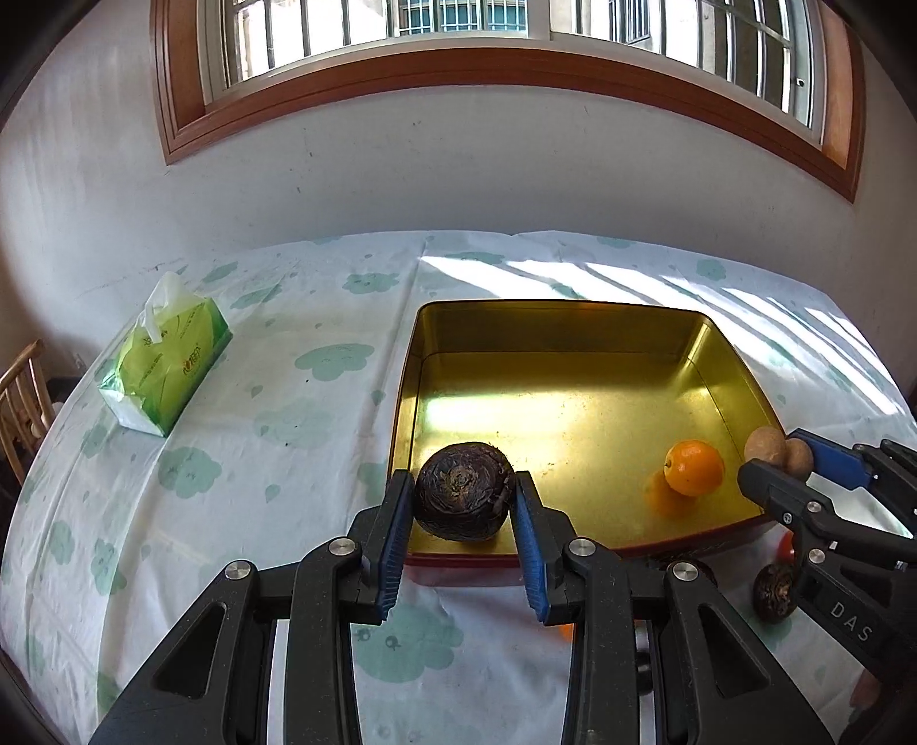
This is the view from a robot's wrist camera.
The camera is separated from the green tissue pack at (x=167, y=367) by 223 mm.
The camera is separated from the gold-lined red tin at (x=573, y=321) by 253 mm.
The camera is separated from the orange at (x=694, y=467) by 166 mm.
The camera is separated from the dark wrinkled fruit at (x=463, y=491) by 108 mm.
